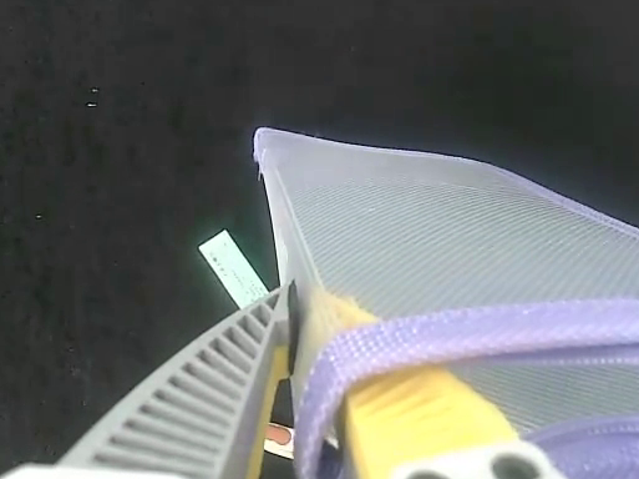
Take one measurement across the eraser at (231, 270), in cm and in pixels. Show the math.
Actual size ≈ 1.8 cm
Edges: (218, 280), (247, 260)
Size in pixels = √((247 - 218)² + (280 - 260)²) = 35 px
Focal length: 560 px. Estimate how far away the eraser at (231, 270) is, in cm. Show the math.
Distance = focal length · actual size / size in pixels = 560 · 1.8 / 35 = 28.8 cm
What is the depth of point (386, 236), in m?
0.20
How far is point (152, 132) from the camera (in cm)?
29.8
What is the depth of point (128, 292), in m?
0.29
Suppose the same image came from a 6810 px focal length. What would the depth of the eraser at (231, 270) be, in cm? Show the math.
Distance = focal length · actual size / size in pixels = 6810 · 1.8 / 35 = 350.2 cm
